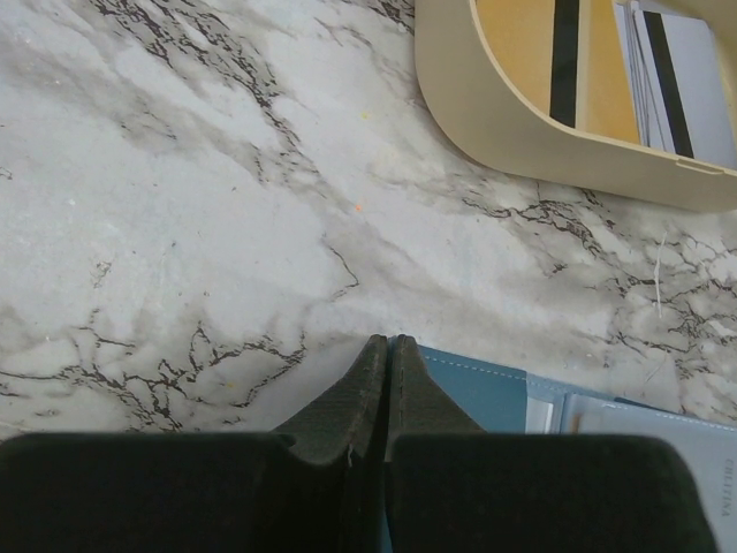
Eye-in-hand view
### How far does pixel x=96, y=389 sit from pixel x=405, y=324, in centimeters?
8.7 centimeters

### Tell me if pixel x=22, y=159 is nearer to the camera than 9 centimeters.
No

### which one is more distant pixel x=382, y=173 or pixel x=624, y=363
Pixel x=624, y=363

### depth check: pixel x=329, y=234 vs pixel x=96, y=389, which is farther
Pixel x=329, y=234

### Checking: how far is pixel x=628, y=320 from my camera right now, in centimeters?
19.8 centimeters

